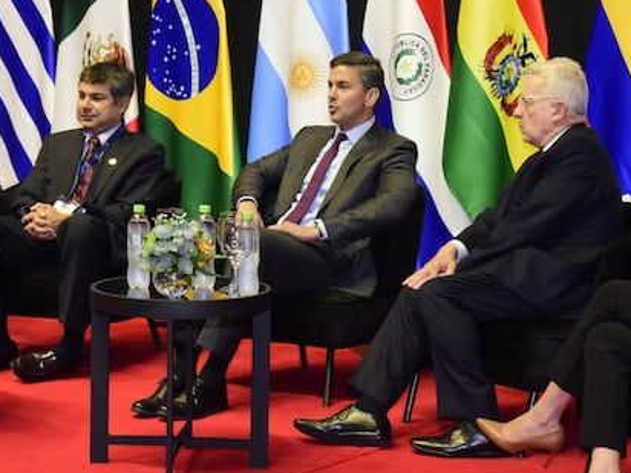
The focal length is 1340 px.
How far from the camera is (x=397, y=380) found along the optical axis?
4.07m

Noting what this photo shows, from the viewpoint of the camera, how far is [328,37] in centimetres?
550

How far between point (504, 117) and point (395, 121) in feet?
1.51

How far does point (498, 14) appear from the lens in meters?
5.11

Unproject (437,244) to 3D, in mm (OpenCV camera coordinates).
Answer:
(478, 30, 5266)

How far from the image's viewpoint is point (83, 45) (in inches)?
243

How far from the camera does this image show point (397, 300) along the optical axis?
4.14m

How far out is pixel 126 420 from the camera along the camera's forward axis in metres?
4.34

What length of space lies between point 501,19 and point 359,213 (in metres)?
1.08

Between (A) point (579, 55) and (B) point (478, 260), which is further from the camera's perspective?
(A) point (579, 55)

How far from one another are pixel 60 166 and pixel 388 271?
1.53 metres

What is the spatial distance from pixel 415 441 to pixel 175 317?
88 cm

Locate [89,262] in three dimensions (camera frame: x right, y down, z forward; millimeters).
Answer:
(-818, 94, 4860)

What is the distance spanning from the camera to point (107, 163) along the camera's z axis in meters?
5.23

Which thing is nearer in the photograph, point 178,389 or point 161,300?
point 161,300

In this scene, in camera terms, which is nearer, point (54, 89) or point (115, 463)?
point (115, 463)

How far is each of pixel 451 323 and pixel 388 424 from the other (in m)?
0.38

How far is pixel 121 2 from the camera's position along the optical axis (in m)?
6.12

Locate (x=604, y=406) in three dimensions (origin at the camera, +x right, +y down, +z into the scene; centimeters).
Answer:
(71, 42, 330)

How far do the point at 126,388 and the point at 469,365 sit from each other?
1.43 meters

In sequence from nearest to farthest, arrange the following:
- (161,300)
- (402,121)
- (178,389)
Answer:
(161,300), (178,389), (402,121)

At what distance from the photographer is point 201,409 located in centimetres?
441

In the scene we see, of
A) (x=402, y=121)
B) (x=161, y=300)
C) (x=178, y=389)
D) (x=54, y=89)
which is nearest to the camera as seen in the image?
(x=161, y=300)
